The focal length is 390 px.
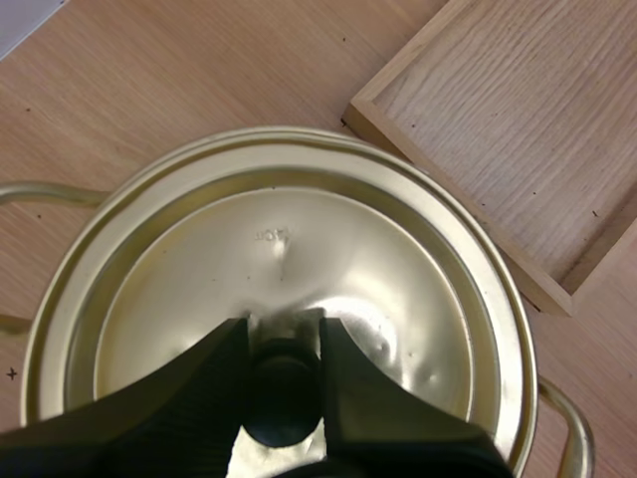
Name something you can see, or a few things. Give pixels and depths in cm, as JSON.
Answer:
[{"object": "round gold metal lid", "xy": [300, 240], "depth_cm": 13.8}]

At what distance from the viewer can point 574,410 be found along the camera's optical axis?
222 mm

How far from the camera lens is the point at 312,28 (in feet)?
0.711

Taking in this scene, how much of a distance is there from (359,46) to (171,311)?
17.6 cm

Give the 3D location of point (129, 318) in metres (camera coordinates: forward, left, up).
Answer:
(0.132, 0.067, -0.027)

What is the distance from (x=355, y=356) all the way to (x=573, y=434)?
8.00 inches

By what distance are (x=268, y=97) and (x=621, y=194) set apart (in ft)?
0.690

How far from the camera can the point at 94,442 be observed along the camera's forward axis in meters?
0.056

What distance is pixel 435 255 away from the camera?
141mm

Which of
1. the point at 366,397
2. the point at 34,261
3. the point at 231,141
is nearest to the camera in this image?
the point at 366,397

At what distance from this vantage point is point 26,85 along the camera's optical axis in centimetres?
19.8

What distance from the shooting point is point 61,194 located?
128mm

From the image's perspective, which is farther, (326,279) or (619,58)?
(619,58)

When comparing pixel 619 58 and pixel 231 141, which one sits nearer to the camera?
pixel 231 141

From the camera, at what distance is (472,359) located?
0.461 feet

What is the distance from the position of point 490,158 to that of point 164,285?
0.588 ft

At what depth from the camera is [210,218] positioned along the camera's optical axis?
0.136 metres

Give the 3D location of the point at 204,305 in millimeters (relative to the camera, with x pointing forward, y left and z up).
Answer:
(133, 42, -23)
